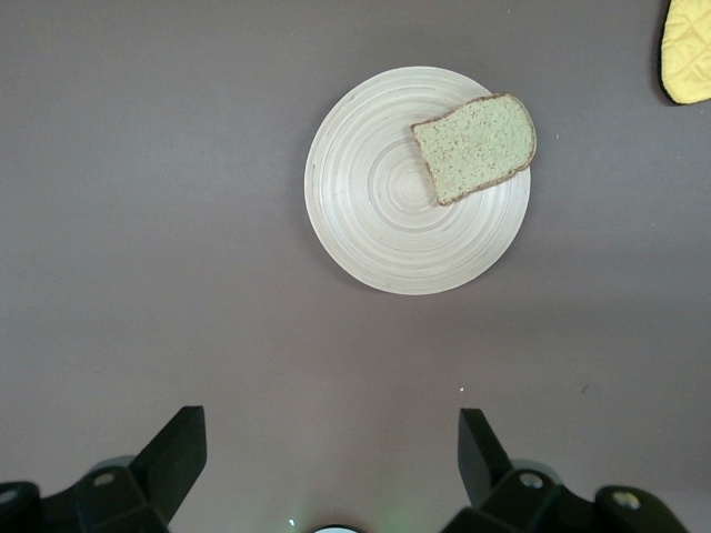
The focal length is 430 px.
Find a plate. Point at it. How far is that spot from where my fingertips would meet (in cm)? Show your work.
Where the fingertips would meet: at (331, 434), depth ~ 16.4 cm
Plate: at (379, 210), depth ~ 61.6 cm
Ahead = object depth - fingertip depth = 61.6 - 16.4 = 45.2 cm
Right of the fingertips ~ 3.9 cm
Down from the fingertips ~ -14.9 cm
Total distance = sqrt(ahead**2 + right**2 + down**2) = sqrt(45.2**2 + 3.9**2 + (-14.9)**2) = 47.8 cm
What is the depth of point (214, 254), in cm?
64.6
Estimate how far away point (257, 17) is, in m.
0.59
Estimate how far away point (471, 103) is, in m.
0.55
